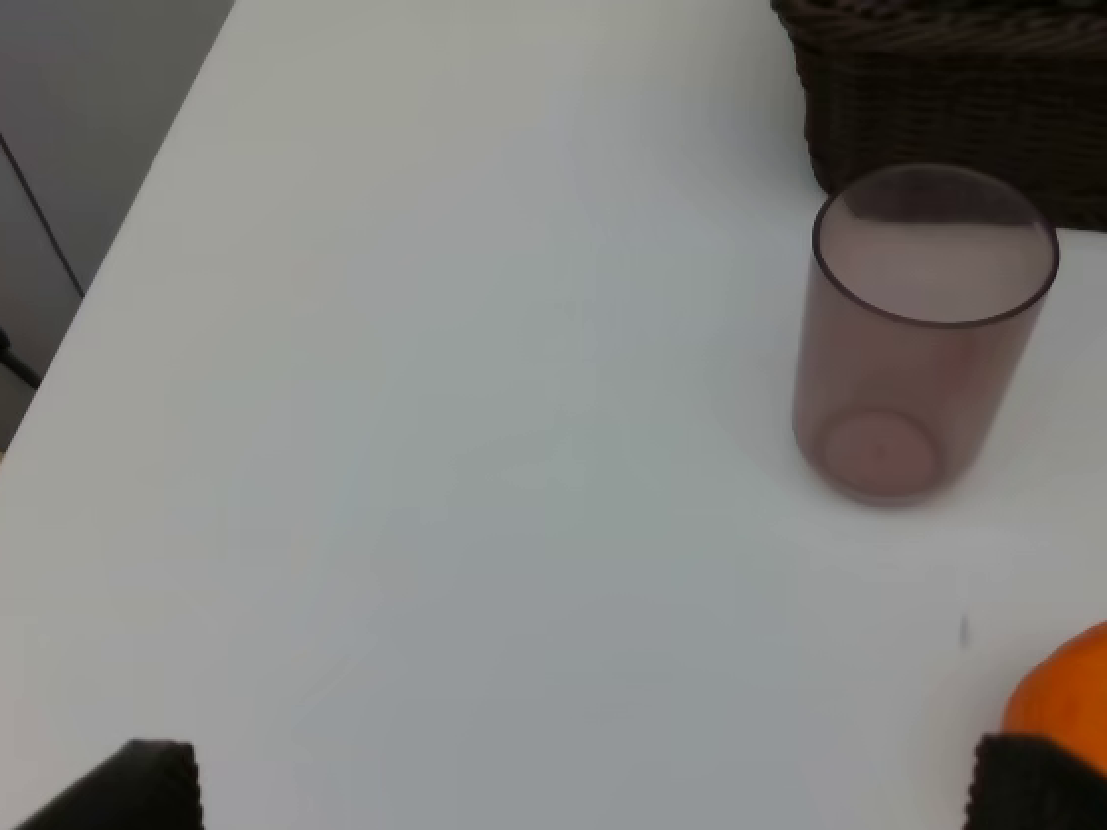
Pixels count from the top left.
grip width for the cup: 6.8 cm
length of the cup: 11.2 cm
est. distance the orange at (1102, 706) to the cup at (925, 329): 11.1 cm
